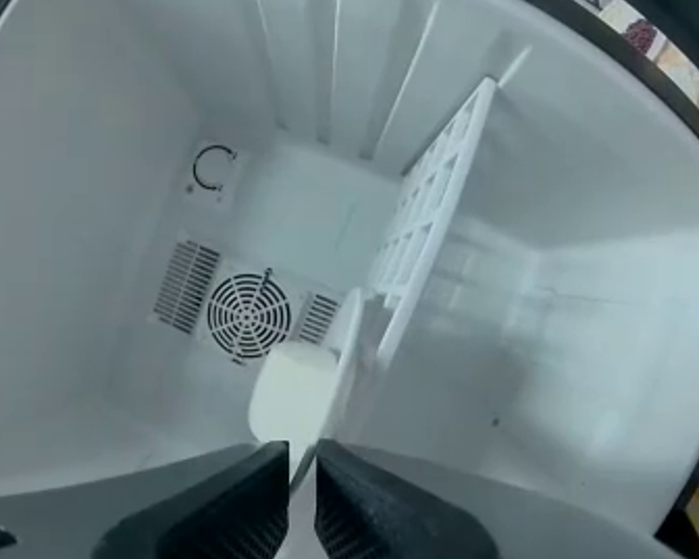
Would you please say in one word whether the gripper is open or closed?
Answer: Closed
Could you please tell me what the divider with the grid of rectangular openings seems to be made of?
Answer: White plastic
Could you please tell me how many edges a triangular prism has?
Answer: Nine edges
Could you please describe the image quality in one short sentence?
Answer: The image is somewhat soft, with a cool tint and dim, uneven lighting.
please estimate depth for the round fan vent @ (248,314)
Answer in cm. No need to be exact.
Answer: 28
